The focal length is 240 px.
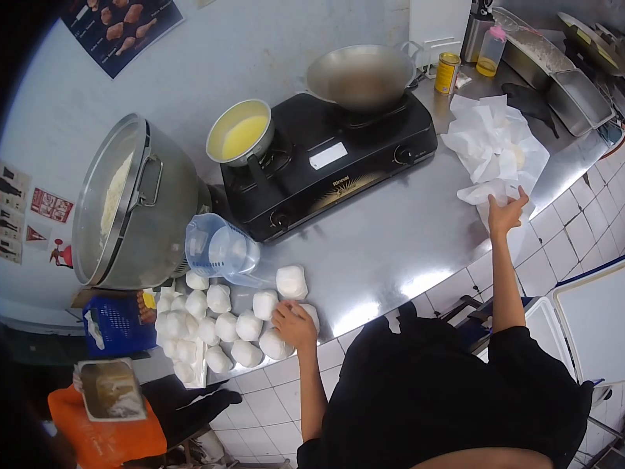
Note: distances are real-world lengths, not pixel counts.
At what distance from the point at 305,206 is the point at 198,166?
1.954 feet

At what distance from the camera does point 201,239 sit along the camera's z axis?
664mm

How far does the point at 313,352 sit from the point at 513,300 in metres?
0.417

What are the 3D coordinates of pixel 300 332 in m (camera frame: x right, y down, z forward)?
(-0.033, 0.216, 0.501)

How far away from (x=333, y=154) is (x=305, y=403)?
1.845ft

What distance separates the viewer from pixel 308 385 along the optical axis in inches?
16.51

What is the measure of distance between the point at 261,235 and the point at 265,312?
0.657 ft

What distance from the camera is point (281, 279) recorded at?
583 millimetres

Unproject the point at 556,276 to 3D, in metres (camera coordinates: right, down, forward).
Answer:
(1.498, 0.282, 0.890)

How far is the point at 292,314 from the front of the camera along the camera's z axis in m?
0.544

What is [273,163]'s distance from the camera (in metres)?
0.618

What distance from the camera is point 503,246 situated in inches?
14.46

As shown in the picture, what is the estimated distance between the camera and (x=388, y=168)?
0.568 m

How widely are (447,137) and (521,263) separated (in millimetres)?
1138

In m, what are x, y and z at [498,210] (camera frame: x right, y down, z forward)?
(0.391, -0.053, 0.396)

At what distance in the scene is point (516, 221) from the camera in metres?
0.390

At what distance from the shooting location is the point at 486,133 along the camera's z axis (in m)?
0.468

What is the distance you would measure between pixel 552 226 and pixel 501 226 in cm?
129.3
